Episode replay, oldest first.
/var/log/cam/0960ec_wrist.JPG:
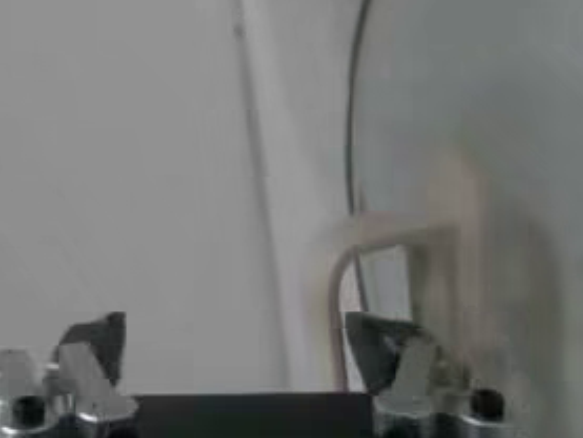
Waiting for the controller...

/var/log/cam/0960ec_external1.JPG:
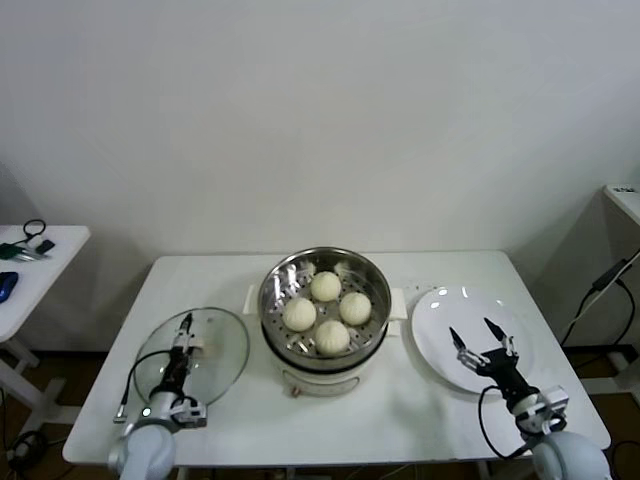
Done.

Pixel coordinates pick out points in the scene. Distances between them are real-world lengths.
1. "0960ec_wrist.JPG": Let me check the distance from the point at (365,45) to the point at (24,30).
About 12 in.
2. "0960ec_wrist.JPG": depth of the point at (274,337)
About 23 in.
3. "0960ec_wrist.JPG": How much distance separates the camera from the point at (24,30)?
About 19 in.
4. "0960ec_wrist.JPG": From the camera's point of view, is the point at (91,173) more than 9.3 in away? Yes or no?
Yes.
